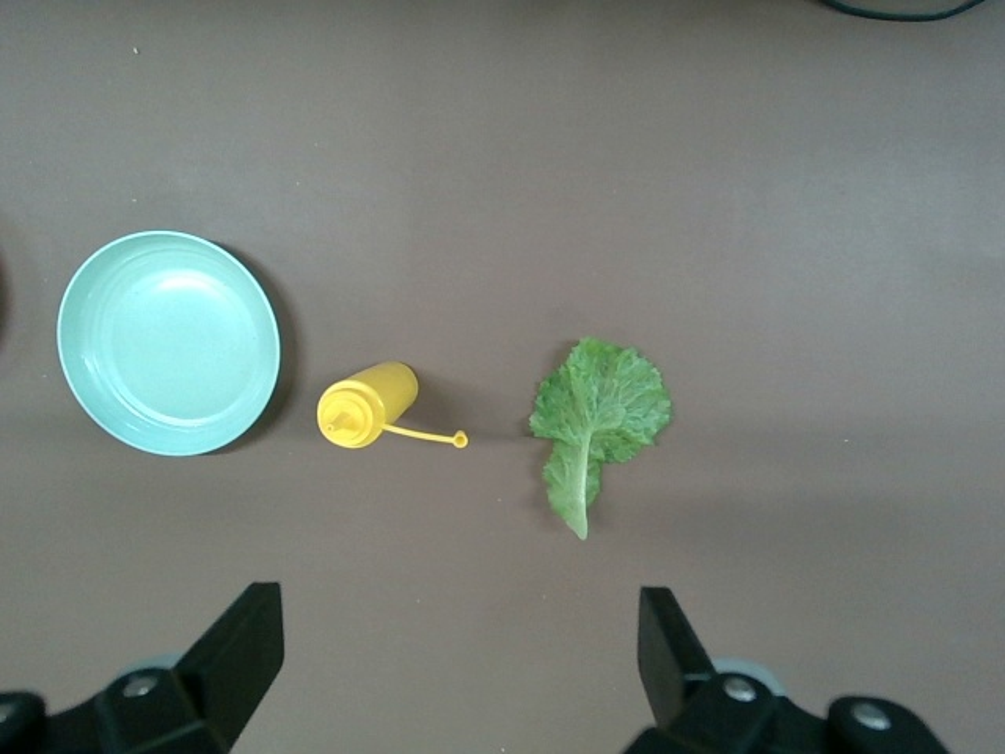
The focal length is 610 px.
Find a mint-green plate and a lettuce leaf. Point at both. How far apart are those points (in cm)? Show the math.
Mint-green plate: at (165, 330), depth ≈ 54.7 cm
Lettuce leaf: at (602, 407), depth ≈ 53.5 cm
Gap across the image ≈ 39.9 cm
Depth gap = 54.7 - 53.5 = 1.2 cm
Total distance = sqrt(gap across the image^2 + depth gap^2) = sqrt(39.9^2 + 1.2^2) = 39.9 cm
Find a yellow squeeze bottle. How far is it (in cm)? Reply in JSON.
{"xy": [361, 407], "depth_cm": 40.7}
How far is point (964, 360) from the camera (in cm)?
54.1
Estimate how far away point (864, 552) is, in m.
0.569
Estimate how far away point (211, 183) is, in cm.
53.5
